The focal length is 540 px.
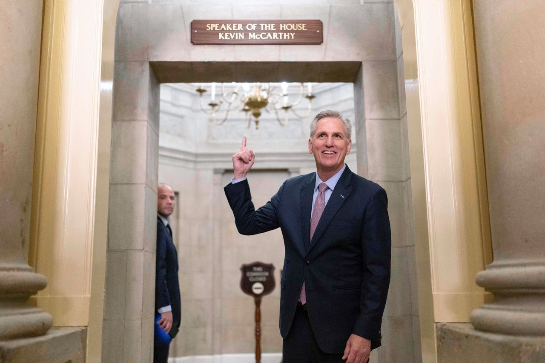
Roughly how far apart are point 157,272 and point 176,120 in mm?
5068

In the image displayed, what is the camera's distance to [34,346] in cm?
202

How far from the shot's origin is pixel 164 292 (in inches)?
168

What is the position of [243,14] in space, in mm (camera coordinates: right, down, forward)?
(-219, -1271, 4121)

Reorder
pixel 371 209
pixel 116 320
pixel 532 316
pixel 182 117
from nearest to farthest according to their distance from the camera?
1. pixel 532 316
2. pixel 371 209
3. pixel 116 320
4. pixel 182 117

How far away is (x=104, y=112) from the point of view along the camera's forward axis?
2.74m

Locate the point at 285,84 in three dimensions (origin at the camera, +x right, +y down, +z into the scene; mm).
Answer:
(167, -1203, 6738)

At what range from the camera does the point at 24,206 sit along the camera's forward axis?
7.68 ft

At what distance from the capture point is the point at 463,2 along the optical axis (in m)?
2.74

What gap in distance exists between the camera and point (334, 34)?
160 inches

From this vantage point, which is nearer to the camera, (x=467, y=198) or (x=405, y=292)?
(x=467, y=198)

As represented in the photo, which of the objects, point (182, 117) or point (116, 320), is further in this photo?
point (182, 117)

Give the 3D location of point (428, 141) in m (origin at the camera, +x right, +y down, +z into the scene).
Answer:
(0.75, -0.20, 2.62)

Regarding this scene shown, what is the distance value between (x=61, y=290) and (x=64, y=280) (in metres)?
0.05

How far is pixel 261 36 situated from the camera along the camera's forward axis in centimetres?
405

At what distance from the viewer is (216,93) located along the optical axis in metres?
9.62

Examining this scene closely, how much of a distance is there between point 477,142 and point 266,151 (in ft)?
22.1

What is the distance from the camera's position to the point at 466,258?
2.49 metres

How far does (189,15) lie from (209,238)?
5.33 metres

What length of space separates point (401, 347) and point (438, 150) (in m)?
1.67

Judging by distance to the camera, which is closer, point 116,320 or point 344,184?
point 344,184

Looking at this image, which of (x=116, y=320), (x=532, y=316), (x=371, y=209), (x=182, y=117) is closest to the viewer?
(x=532, y=316)

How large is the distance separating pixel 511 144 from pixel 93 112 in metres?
1.91
